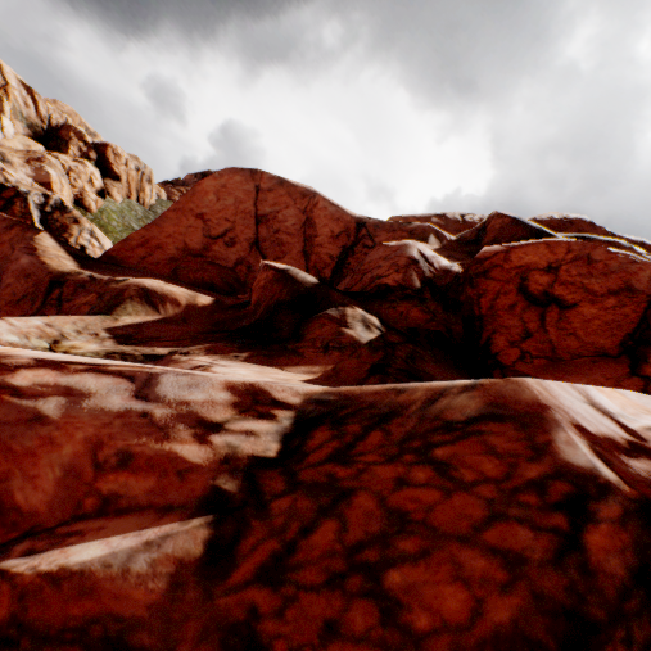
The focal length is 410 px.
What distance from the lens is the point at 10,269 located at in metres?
17.2

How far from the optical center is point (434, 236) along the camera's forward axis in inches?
911

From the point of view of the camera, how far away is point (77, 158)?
161ft

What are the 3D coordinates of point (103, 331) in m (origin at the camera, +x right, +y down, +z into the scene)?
(-6.86, 0.22, 12.67)

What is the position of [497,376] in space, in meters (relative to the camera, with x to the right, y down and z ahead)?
(5.36, 1.62, 12.75)

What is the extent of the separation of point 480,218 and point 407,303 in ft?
70.4

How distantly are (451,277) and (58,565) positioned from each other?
54.9 feet

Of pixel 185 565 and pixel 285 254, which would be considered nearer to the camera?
pixel 185 565

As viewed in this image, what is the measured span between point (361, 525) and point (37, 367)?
4283mm

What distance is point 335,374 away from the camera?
10.4 meters

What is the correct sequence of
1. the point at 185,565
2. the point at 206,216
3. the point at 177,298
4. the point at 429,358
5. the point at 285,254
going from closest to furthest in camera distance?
the point at 185,565
the point at 429,358
the point at 177,298
the point at 285,254
the point at 206,216

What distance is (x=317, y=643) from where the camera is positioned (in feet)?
9.21

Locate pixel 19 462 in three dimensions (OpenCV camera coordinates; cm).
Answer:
(-319, 144, 422)

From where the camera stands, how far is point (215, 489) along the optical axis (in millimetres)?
4060

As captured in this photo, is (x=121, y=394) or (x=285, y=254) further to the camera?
(x=285, y=254)

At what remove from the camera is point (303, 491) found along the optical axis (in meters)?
3.97

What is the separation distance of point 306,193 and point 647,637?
91.5 ft

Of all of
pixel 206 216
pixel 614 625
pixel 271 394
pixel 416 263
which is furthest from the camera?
pixel 206 216

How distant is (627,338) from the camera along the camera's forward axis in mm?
12027

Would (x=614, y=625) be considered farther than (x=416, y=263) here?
No

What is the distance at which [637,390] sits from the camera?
36.4 ft

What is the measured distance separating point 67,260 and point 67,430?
56.0 ft

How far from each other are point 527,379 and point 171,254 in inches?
998
